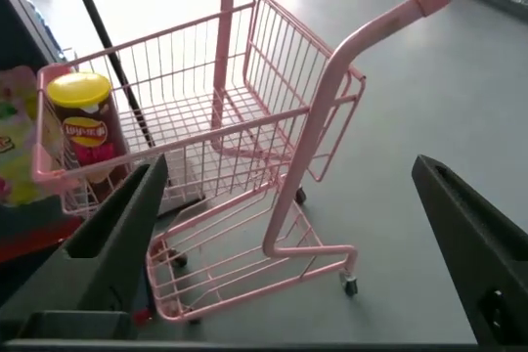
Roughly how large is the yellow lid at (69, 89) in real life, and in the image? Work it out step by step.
Actual size ~ 7.1 cm
Opposite edges: (46, 89), (110, 89)
Size in the image = 110 - 46 = 64 px
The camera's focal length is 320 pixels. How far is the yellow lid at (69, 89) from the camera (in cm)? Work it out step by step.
Depth = focal length * actual size / size in the image = 320 * 7.1 / 64 = 35.5 cm
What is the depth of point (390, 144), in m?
1.527
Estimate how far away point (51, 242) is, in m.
0.624
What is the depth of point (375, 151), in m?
1.493
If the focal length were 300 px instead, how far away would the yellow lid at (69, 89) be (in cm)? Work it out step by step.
Depth = focal length * actual size / size in the image = 300 * 7.1 / 64 = 33.3 cm
